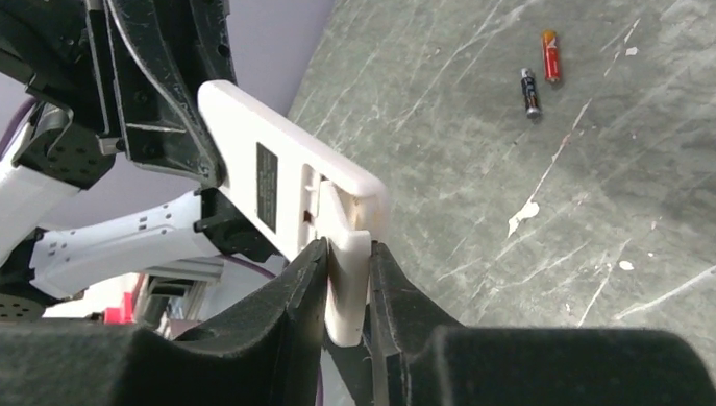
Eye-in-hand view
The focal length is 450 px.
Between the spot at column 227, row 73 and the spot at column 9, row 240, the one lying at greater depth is the spot at column 9, row 240.
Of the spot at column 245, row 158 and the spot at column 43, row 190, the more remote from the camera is the spot at column 43, row 190.
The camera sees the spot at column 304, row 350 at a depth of 98 millimeters.
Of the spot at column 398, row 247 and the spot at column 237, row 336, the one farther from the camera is the spot at column 398, row 247.
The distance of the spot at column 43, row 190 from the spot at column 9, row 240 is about 89 millimeters.
